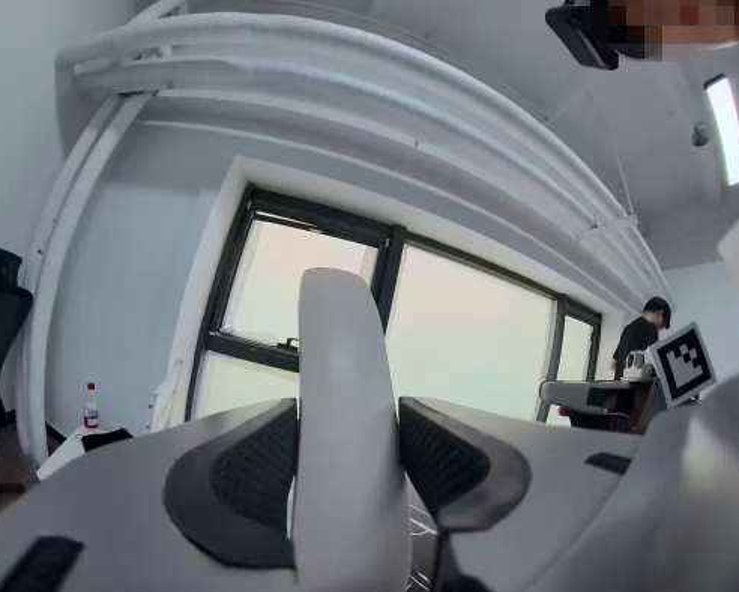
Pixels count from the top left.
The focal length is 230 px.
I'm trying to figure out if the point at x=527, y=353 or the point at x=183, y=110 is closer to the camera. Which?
That would be the point at x=183, y=110.
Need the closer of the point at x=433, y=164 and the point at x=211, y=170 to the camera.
It's the point at x=211, y=170.
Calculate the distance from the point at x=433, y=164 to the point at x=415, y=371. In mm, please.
It's about 1181 millimetres.
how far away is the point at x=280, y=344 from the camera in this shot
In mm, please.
1196 millimetres from the camera.
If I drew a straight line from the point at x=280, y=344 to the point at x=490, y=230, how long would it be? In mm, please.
Best guess: 1350 millimetres.
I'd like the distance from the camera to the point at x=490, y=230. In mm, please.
The point at x=490, y=230 sits about 1189 millimetres away.
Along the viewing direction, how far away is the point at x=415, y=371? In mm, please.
The point at x=415, y=371 sits about 1362 millimetres away.
